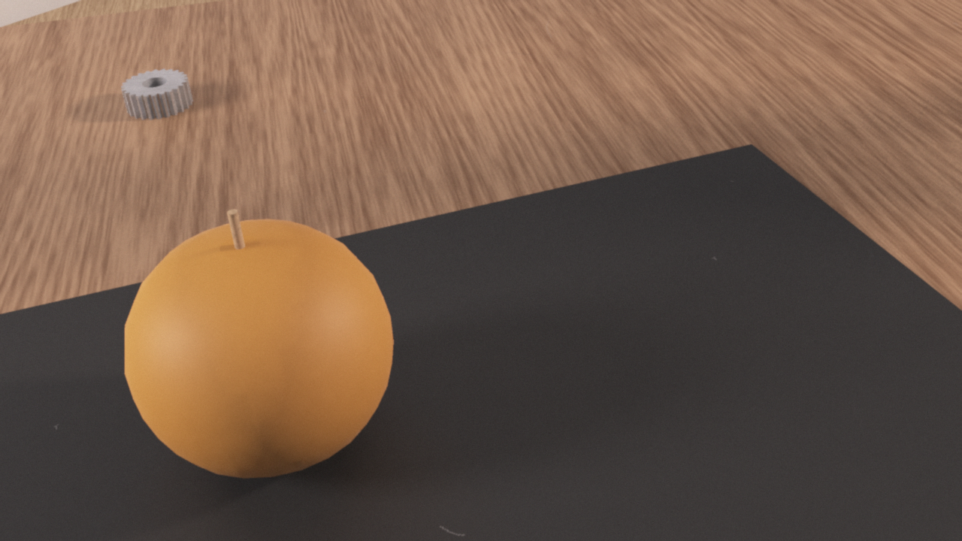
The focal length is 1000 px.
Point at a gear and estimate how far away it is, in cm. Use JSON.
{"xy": [157, 94], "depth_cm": 45.5}
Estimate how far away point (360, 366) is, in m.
0.250
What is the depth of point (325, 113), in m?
0.457
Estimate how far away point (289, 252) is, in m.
0.250
